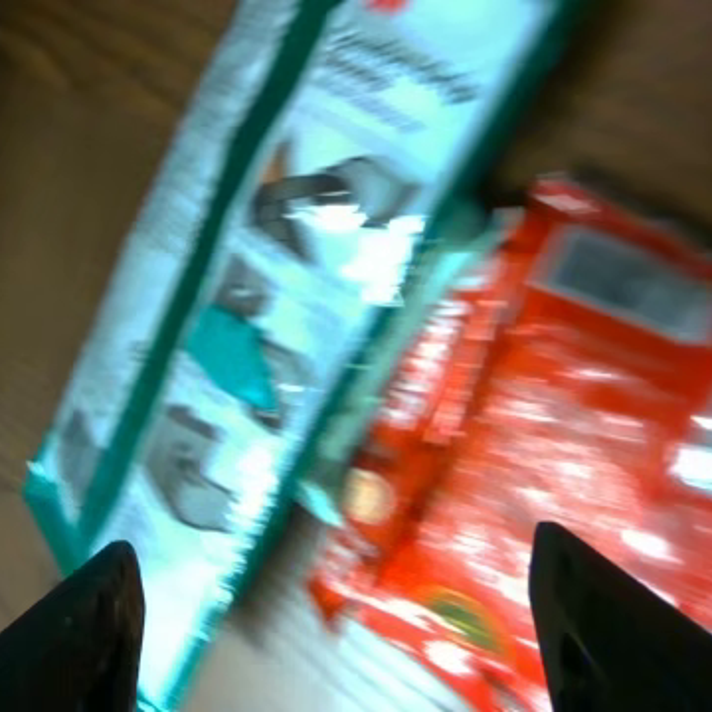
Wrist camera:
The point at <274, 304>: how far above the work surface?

about 51 mm

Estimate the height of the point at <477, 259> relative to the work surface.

about 32 mm

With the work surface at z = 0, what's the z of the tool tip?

about 131 mm

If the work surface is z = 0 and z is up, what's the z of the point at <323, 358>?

about 53 mm

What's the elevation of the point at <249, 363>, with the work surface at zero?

about 51 mm

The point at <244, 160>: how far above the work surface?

about 39 mm

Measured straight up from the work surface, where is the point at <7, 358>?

about 0 mm

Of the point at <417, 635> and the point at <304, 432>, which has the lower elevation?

the point at <417, 635>

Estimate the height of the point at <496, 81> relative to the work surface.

about 55 mm

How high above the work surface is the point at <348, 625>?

about 0 mm

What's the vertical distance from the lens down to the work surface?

about 214 mm

